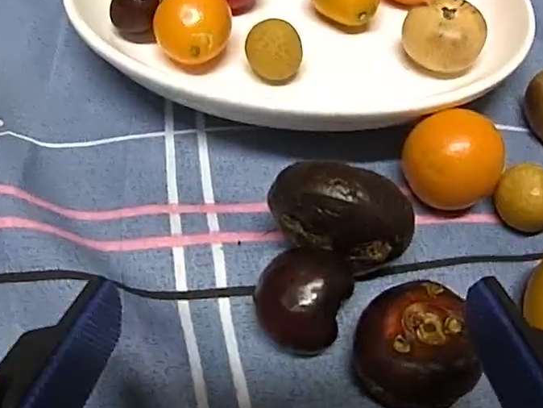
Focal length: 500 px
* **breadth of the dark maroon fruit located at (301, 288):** 1.0 inches.
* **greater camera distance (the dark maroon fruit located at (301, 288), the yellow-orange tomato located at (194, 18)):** The yellow-orange tomato.
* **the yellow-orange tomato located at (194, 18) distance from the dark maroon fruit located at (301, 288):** 4.9 inches.
